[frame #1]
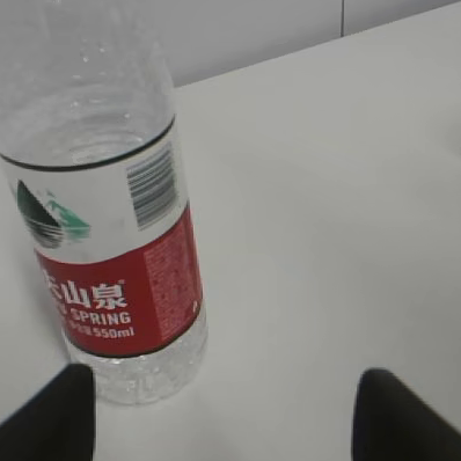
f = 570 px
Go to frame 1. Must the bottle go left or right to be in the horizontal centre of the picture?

Right.

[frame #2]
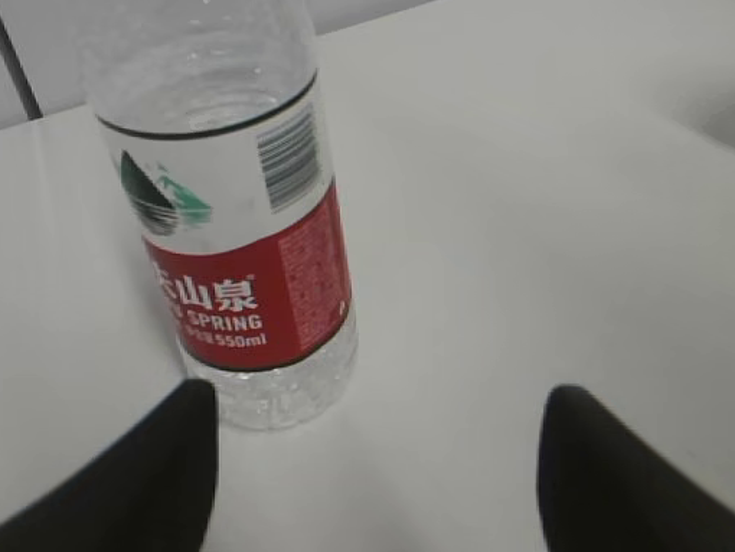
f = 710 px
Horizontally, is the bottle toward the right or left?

Left.

